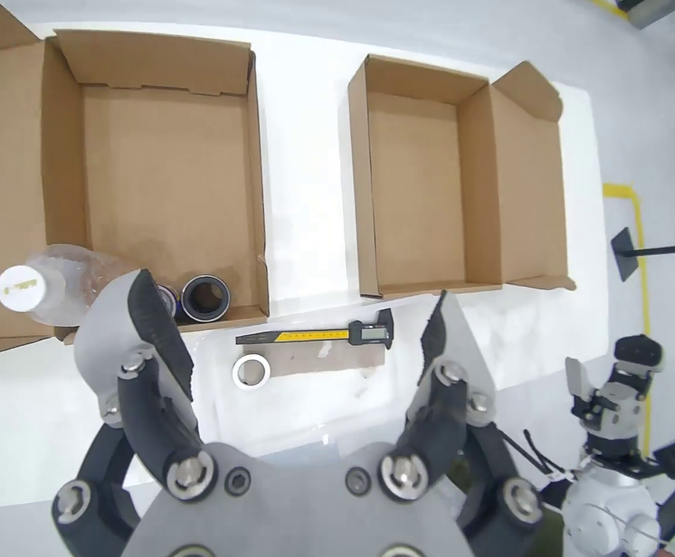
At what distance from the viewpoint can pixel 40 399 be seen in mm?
285

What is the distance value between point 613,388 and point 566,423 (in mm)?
1871

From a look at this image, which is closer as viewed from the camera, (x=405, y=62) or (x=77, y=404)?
(x=77, y=404)

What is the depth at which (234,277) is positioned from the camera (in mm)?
367

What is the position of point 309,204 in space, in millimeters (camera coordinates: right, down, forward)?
(-40, -107, 409)

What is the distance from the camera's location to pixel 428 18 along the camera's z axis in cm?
148.6

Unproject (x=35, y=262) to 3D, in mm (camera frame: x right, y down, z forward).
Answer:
(-201, -11, 161)

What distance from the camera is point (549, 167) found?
578 millimetres

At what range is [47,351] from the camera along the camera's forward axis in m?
0.29

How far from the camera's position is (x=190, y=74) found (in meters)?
0.32

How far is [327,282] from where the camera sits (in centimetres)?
41.9

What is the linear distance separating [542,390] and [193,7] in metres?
2.55

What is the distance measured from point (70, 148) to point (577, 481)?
2.490 feet

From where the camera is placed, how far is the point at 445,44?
152.9 cm

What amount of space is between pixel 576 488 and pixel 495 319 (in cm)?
26.6

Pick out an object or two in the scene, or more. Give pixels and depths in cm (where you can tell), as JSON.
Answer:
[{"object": "white ring", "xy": [250, 371]}, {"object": "brown strip", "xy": [315, 361], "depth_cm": 41.1}, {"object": "clear plastic bottle", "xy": [55, 280]}, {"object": "yellow-and-black caliper", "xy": [315, 335], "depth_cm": 40.1}]

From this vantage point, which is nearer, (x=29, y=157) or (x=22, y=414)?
(x=29, y=157)

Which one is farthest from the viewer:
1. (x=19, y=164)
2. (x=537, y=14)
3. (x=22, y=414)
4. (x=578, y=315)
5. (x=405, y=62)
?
(x=537, y=14)
